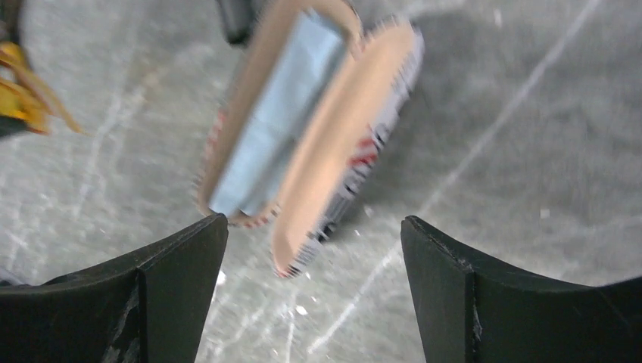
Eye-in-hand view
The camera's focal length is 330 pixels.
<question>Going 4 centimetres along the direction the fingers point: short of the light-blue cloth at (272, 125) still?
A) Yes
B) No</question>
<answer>A) Yes</answer>
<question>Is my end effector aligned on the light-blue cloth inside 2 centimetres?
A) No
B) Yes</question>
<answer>A) No</answer>
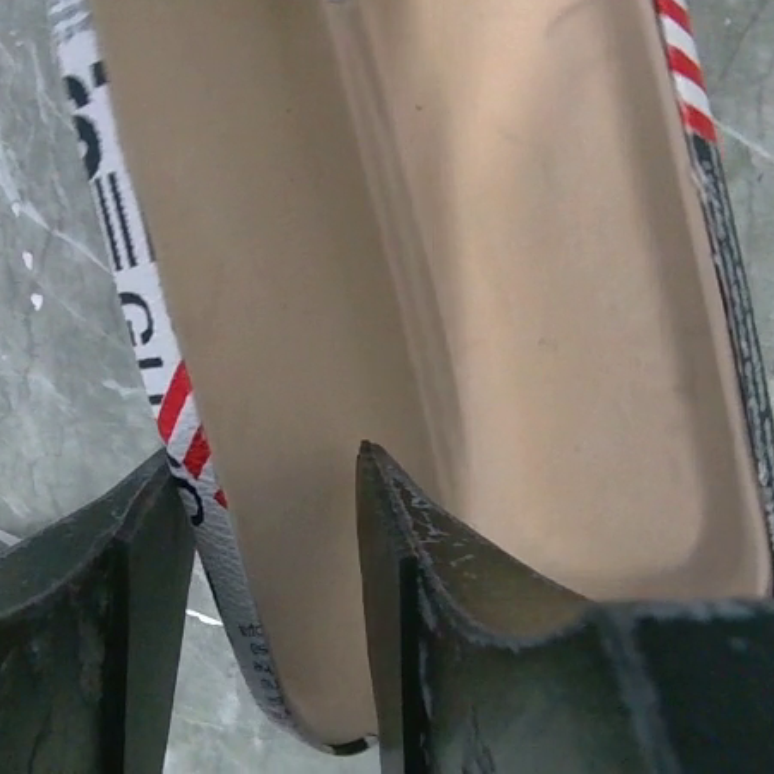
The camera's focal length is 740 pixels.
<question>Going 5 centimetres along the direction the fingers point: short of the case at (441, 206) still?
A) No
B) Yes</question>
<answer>A) No</answer>
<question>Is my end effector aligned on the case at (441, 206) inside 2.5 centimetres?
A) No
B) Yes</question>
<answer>A) No</answer>
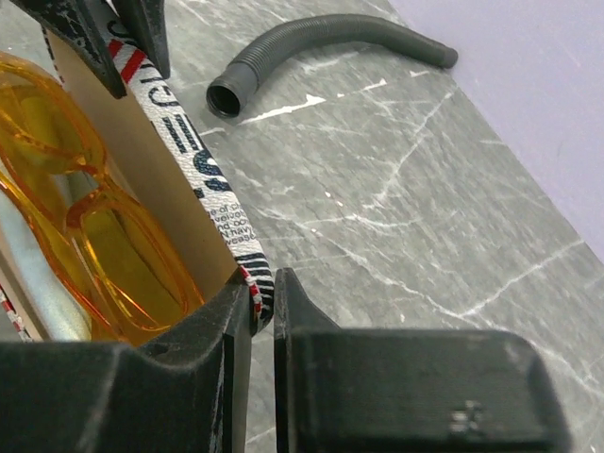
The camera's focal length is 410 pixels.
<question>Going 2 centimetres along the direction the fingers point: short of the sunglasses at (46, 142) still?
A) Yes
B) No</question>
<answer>A) Yes</answer>
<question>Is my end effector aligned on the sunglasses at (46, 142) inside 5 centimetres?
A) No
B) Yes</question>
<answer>A) No</answer>
